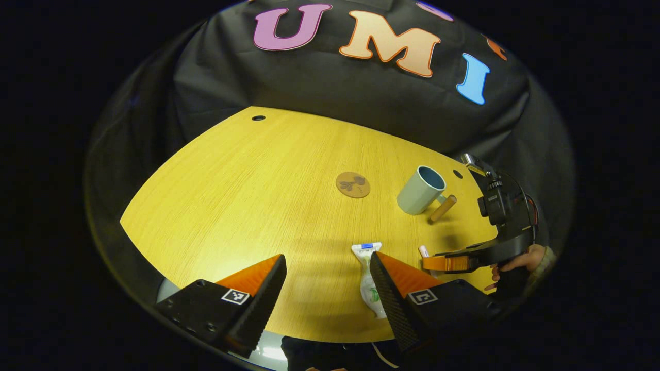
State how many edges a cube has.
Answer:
Twelve edges
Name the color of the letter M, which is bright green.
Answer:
The M is orange, not green.
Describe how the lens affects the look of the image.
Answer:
The view has strong fisheye distortion, with black corners around a rounded picture.
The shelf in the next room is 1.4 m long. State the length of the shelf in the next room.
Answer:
The shelf in the next room is 1.4 m long.
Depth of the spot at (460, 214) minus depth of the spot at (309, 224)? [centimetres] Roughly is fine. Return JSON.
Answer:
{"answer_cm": 9}
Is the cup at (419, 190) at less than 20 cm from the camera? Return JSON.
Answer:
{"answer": false}
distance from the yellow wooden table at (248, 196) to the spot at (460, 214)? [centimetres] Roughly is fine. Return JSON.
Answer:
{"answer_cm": 57}
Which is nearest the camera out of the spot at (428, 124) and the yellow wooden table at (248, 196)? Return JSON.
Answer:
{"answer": "yellow wooden table at (248, 196)"}
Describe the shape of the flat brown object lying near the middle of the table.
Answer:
It is round, like a disc.
